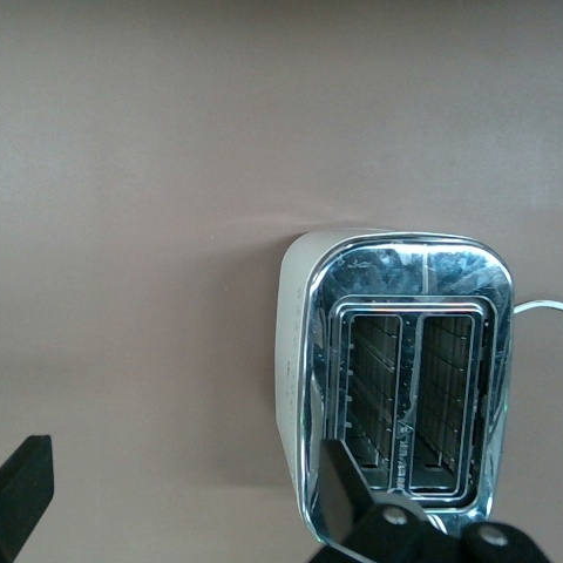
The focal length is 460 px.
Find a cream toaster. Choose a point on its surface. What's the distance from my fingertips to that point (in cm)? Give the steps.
Where the fingertips would meet: at (190, 448), depth ~ 16.4 cm
Cream toaster: at (413, 273), depth ~ 31.5 cm
Forward = object depth - fingertip depth = 31.5 - 16.4 = 15.1 cm
Right of the fingertips ~ 14.6 cm
Down from the fingertips ~ -6.6 cm
Distance = sqrt(forward**2 + right**2 + down**2) = sqrt(15.1**2 + 14.6**2 + (-6.6)**2) = 22.0 cm
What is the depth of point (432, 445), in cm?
39.0
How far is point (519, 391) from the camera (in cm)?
51.7
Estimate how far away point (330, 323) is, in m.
0.33
